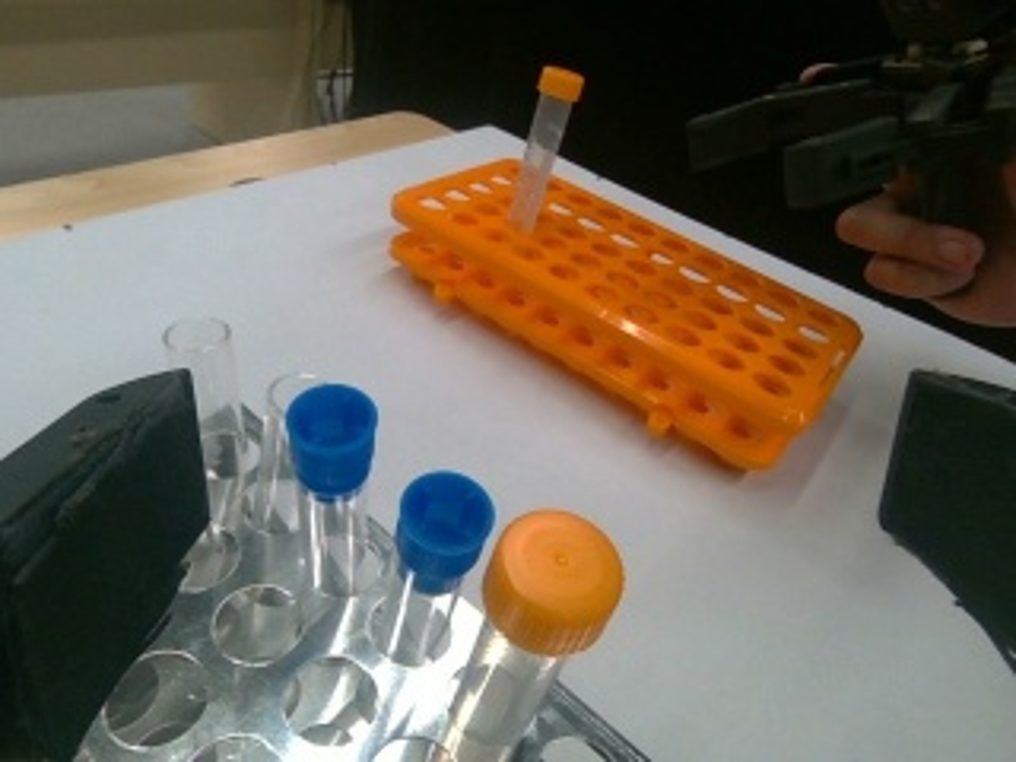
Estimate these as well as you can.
Q1. Between the orange cap at (x=557, y=569) and the orange rack at (x=665, y=322), which one is actually bigger?
A1. the orange rack

Q2. Would a person carrying the blue-capped tube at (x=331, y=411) over to the orange rack at (x=665, y=322) have to move it toward the right or the left side of the photo?
A2. right

Q3. Camera-relative depth: does the orange rack at (x=665, y=322) move closer or farther to get to the blue-capped tube?
A3. closer

Q4. quick one: in the image, would the orange rack at (x=665, y=322) go down or up to get to the orange cap at (x=557, y=569)?
A4. down

